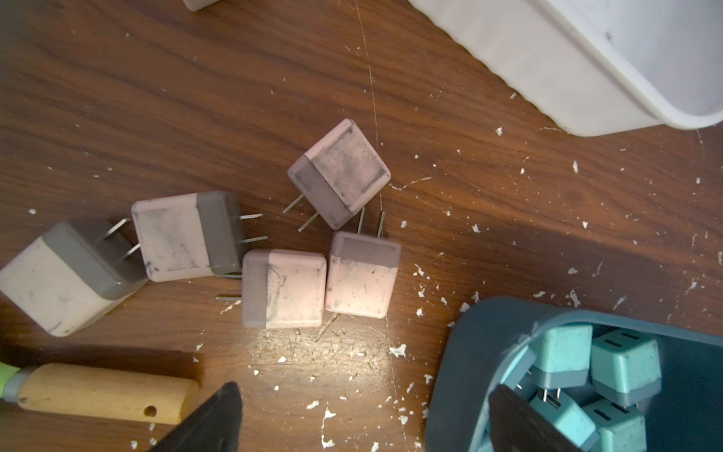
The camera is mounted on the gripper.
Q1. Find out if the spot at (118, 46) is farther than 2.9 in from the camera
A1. Yes.

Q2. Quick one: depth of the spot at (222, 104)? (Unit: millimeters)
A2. 146 mm.

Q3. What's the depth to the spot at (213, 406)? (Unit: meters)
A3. 0.078 m.

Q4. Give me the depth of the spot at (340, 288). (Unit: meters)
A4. 0.147 m.

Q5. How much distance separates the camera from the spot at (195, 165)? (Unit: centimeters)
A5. 14.7 cm.

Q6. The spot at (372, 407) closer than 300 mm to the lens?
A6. Yes.

